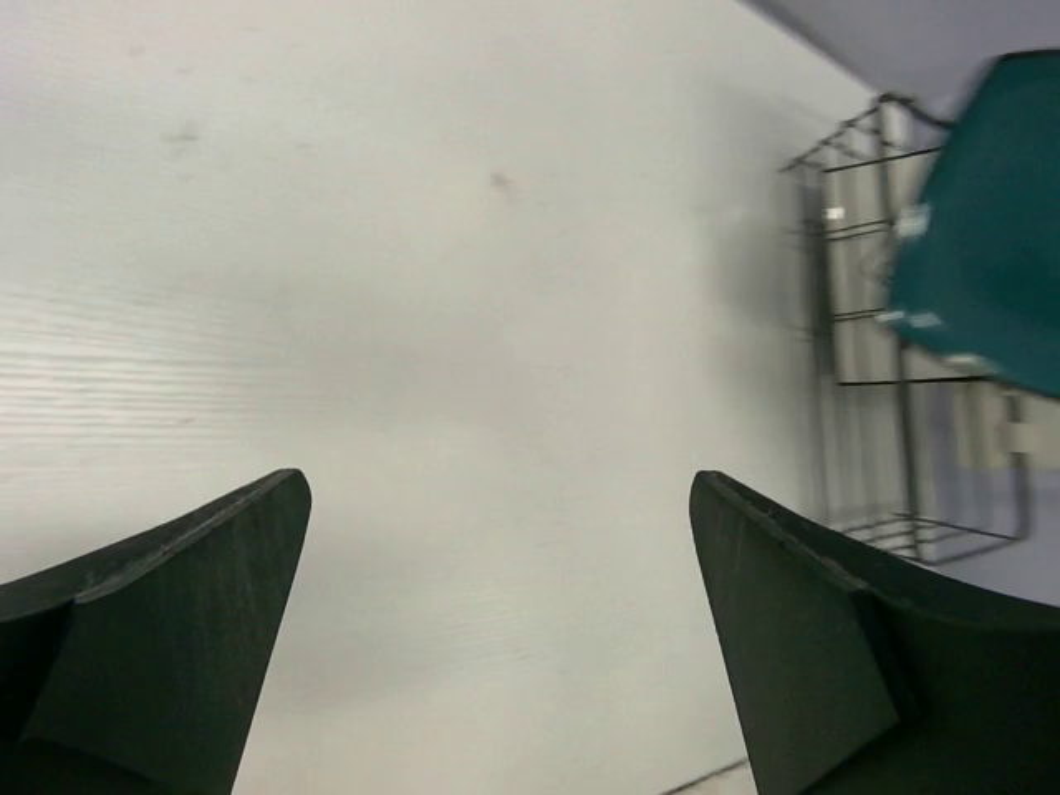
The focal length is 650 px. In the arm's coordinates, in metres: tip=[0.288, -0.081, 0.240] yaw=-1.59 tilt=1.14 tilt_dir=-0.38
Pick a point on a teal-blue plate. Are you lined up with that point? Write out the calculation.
Teal-blue plate: pixel (994, 214)
Where the gripper would land, going straight down: (249, 487)
Error right in the picture ≈ 0.356 m
Error up in the picture ≈ 0.162 m
Picture right, in the arm's axes = (cos(yaw), sin(yaw)) = (cos(-1.59), sin(-1.59)) = (-0.019, -1.000)
Picture up, in the arm's axes = (-sin(yaw), cos(yaw)) = (1.000, -0.019)
Move = error right * picture right + error up * picture up = 0.356 * (-0.019, -1.000) + 0.162 * (1.000, -0.019) = (0.155, -0.359) m
Target = tip + move = (0.288, -0.081) + (0.155, -0.359) = (0.443, -0.440) m
Length of the move = sqrt(0.155^2 + (-0.359)^2) = 0.391 m
Lined up (within 0.02 m)? 0.391 >= 0.02, so no
